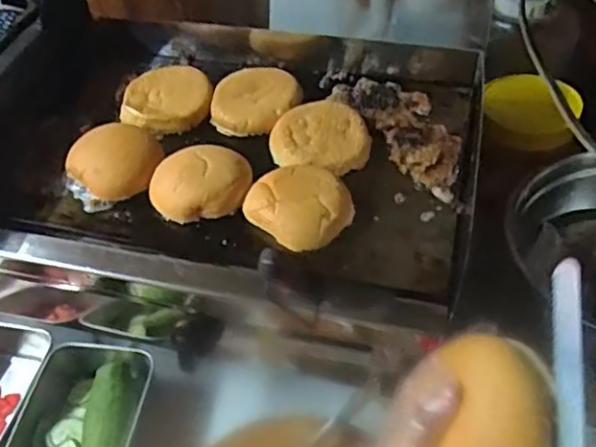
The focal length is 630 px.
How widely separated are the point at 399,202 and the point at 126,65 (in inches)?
14.89

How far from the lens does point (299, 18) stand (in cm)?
70.0

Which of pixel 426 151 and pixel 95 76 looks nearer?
pixel 426 151

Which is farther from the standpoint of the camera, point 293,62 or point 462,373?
point 293,62

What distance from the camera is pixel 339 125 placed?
23.22 inches

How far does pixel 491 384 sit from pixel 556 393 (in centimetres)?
2.8

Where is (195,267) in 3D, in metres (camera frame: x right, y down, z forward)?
(-0.081, 0.034, 0.498)

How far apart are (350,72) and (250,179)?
7.61 inches

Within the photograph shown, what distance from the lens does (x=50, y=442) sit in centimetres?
54.5

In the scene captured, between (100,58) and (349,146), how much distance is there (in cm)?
31.3

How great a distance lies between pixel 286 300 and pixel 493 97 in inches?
13.10

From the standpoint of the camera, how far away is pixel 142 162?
561 mm

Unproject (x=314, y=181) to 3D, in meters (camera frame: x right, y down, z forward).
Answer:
(0.014, -0.035, 0.535)

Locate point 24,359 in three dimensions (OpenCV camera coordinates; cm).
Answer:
(-28.8, 14.3, 65.8)

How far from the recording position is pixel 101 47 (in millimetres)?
697

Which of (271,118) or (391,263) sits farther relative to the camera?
(271,118)

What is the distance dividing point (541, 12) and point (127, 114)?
425 mm

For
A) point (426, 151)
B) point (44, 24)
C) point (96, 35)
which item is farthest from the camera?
point (96, 35)

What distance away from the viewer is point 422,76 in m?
0.660

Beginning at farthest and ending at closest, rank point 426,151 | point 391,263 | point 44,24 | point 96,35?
1. point 96,35
2. point 44,24
3. point 426,151
4. point 391,263

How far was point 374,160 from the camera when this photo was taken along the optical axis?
0.586m

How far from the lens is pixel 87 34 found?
676mm

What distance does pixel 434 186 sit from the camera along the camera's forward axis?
1.808 feet
